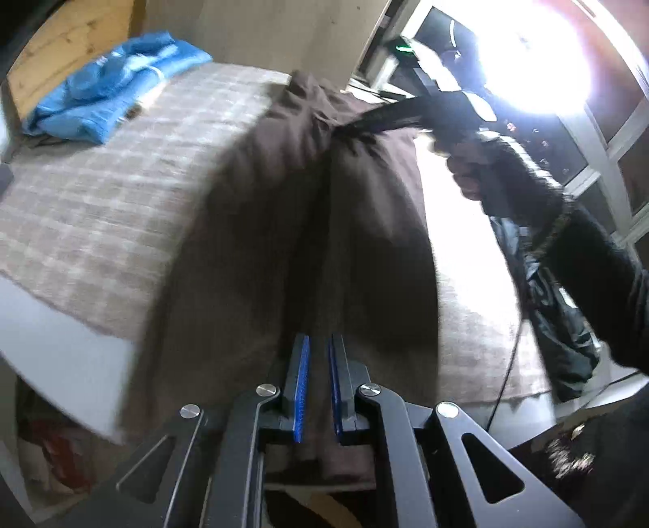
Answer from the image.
Seen from the camera, pixel (253, 277) lies at a depth of 18 centimetres.
The range from the camera to pixel (375, 231) is 22 centimetres.
Comparing pixel (185, 156) with pixel (146, 386), the nearer to the camera is pixel (146, 386).
In this image, the depth of pixel (168, 394) is roughly 12 centimetres.
Measured from the camera, pixel (377, 260) is 21 centimetres away.
The camera's distance to pixel (179, 104) comes out to 27 centimetres.
